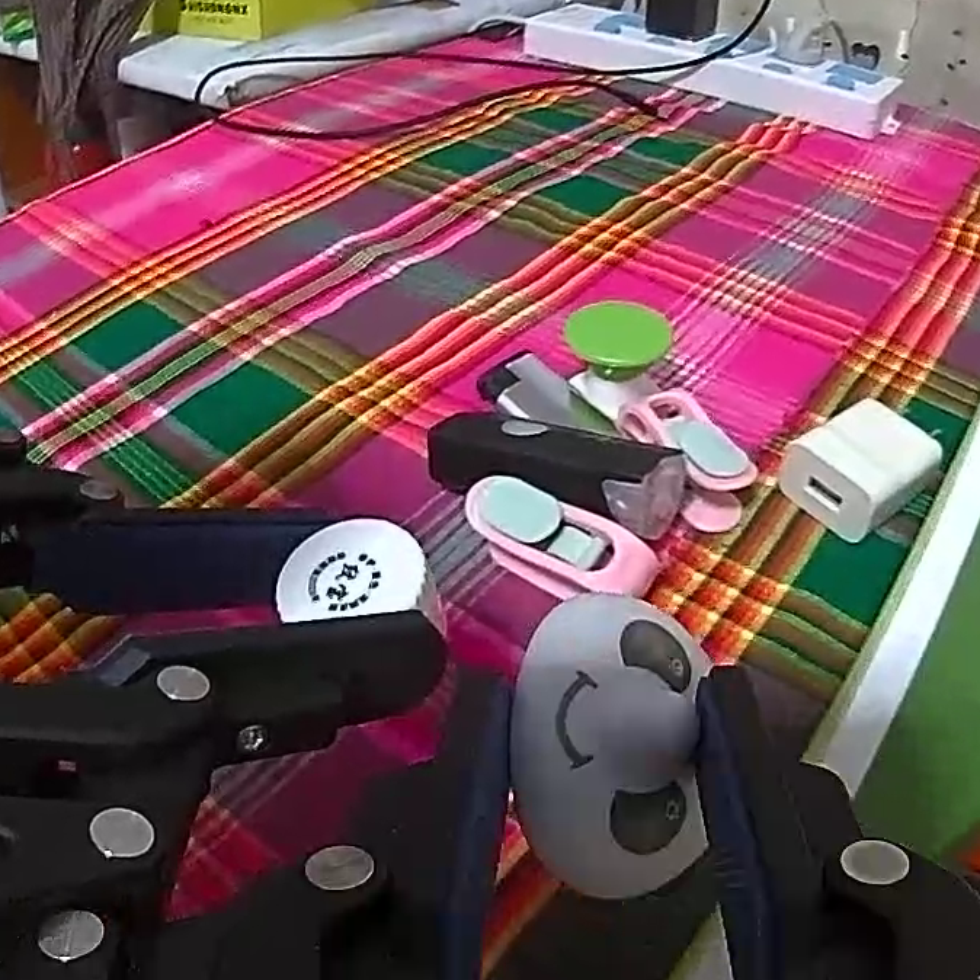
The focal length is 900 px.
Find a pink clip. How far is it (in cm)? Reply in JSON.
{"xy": [529, 534], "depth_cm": 21.7}
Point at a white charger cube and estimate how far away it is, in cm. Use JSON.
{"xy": [870, 455], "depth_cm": 24.9}
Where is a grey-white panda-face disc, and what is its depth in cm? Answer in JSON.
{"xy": [602, 711], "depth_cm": 11.6}
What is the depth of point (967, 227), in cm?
40.7
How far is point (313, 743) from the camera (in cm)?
11.8
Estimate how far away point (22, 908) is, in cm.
6.3
